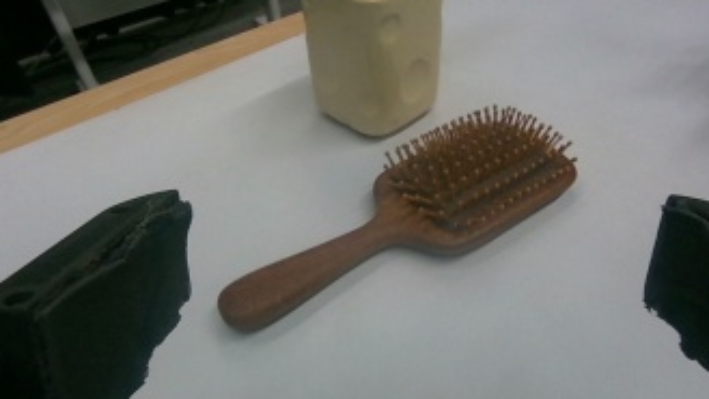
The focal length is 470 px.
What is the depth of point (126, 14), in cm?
164.2
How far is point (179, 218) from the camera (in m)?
0.083
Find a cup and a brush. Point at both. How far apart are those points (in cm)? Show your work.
Cup: at (386, 67), depth ≈ 32.2 cm
Brush: at (475, 175), depth ≈ 28.7 cm
Offset across the image ≈ 9.2 cm
Depth offset = 32.2 − 28.7 = 3.5 cm
Straight-line distance = √(offset across the image² + depth offset²) = √(9.2² + 3.5²) = 9.8 cm
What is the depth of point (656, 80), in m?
0.417
